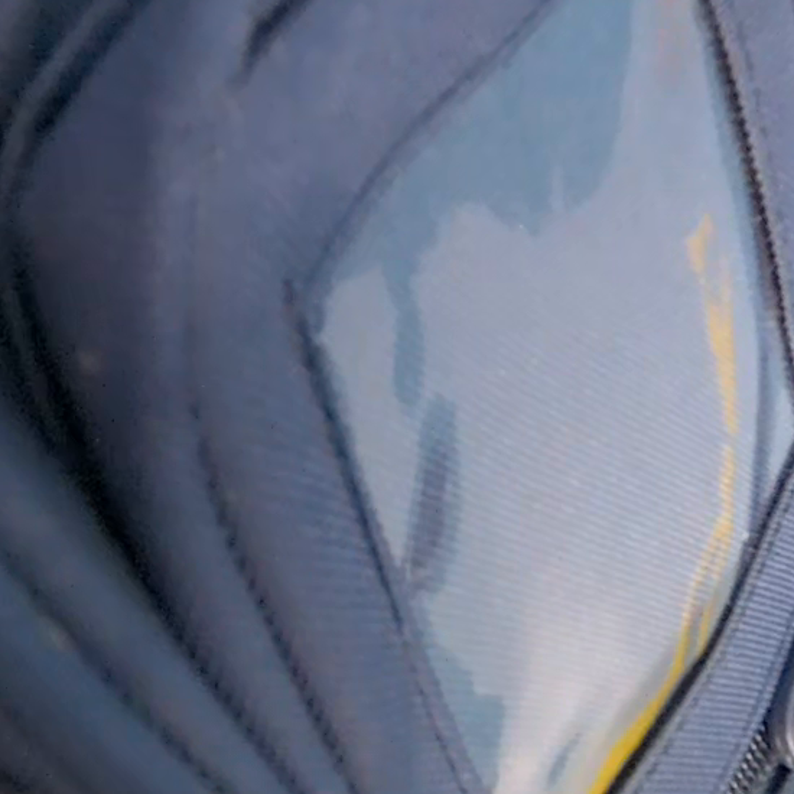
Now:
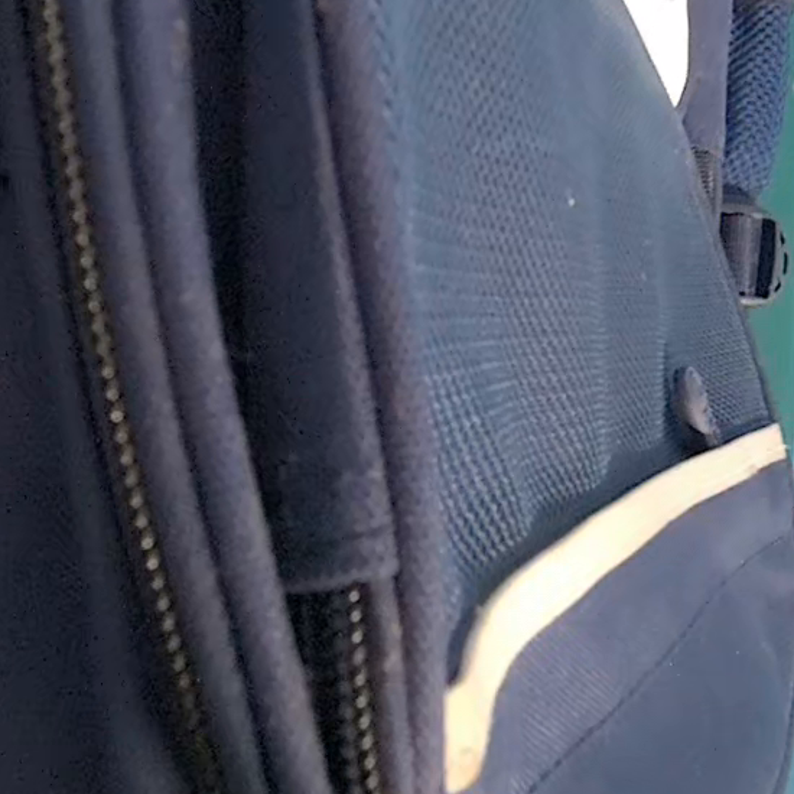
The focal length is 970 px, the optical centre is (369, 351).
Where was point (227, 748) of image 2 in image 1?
out of view
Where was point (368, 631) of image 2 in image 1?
out of view
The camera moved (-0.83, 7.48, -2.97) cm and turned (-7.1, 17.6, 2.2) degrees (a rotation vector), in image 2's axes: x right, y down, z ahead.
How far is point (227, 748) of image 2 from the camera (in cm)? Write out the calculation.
Same point in image 1: out of view, so can't triangulate
Depth ≈ 7.7 cm
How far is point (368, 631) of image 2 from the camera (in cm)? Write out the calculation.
Same point in image 1: out of view, so can't triangulate
Depth ≈ 8.1 cm
